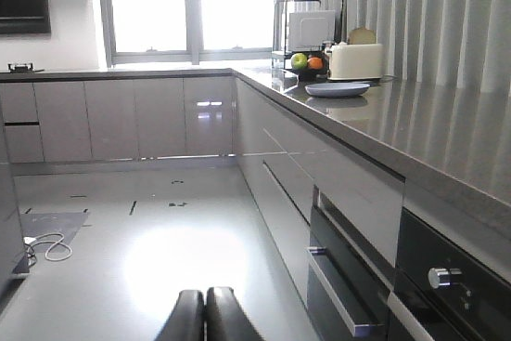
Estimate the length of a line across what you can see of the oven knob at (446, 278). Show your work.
Physical size ≈ 4.8 cm
Endpoints: (428, 278), (460, 278)
Size in pixels = 460 - 428 = 32 px
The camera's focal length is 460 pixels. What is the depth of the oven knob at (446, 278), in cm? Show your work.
Distance = focal length * physical size / size in pixels = 460 * 4.8 / 32 = 69.0 cm
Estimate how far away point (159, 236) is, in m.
2.58
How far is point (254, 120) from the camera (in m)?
2.66
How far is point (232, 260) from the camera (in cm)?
225.1
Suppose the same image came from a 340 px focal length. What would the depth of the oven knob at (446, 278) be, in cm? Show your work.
Distance = focal length * physical size / size in pixels = 340 * 4.8 / 32 = 51.0 cm
